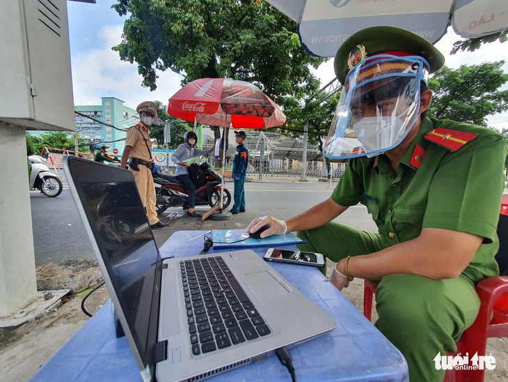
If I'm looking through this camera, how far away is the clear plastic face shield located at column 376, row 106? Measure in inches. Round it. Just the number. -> 27
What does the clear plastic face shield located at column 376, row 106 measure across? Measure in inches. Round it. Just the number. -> 8
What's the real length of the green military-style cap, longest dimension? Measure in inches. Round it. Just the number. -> 10
